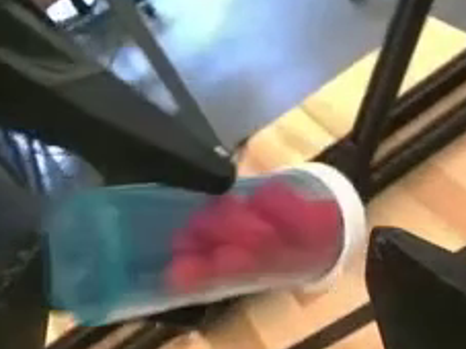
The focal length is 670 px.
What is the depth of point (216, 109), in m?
2.320
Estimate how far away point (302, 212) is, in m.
0.121
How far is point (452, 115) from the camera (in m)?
0.627
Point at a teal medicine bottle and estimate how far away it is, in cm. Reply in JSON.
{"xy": [200, 241], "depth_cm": 11.4}
